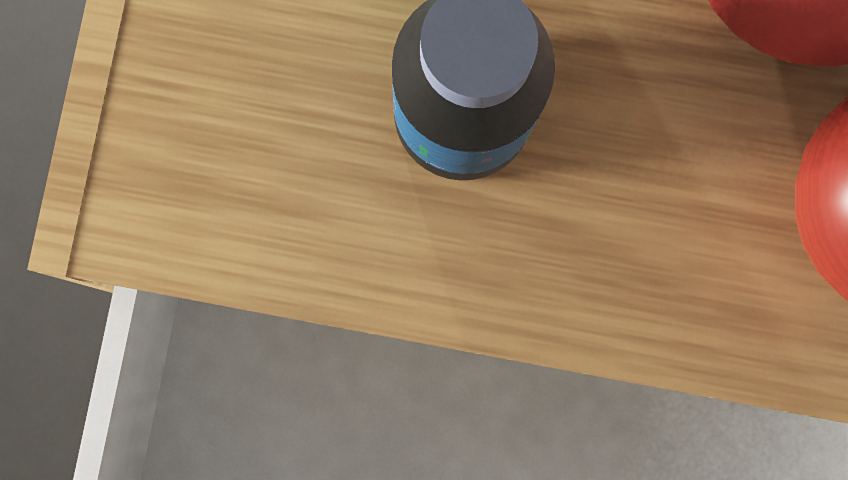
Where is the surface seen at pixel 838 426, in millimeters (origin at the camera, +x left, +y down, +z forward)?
(-168, 75, 529)

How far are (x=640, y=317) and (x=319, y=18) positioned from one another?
0.14 meters

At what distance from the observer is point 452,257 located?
0.42 meters

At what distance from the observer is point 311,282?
41.8 cm

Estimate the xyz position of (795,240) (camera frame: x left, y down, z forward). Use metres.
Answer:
(-0.120, 0.000, 0.422)

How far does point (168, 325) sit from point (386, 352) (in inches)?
3.45

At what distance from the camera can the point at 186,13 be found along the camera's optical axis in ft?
1.40

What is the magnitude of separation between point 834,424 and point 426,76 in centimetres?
27.5

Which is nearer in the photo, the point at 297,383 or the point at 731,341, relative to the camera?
the point at 731,341

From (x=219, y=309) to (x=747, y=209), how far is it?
219 mm

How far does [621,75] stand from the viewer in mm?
426

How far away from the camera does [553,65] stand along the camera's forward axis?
1.181 ft

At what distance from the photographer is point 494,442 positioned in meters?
0.53

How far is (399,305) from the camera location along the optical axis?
1.371ft

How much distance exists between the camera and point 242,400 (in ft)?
1.73

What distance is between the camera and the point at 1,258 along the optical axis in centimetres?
101.0

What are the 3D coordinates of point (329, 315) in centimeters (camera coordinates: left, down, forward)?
(3.0, 2.4, 41.7)

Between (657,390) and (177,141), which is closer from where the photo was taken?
(177,141)

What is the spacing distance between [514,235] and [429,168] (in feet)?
0.12

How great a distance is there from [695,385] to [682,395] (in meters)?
0.12

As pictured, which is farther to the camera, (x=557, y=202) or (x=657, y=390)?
(x=657, y=390)
